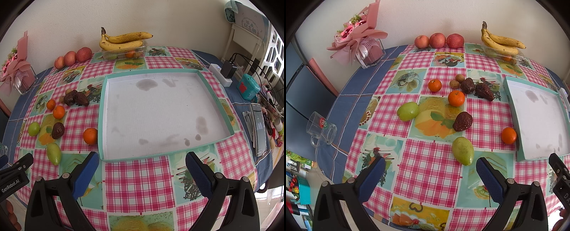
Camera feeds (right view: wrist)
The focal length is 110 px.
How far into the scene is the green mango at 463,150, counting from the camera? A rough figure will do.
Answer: It's about 17 cm away.
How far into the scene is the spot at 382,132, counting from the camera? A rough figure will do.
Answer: It's about 25 cm away.
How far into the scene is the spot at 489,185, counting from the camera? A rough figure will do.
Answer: It's about 7 cm away.
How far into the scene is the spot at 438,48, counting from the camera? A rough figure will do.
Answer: It's about 40 cm away.
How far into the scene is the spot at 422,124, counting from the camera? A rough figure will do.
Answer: It's about 24 cm away.
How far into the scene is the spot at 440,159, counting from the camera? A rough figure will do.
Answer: It's about 20 cm away.
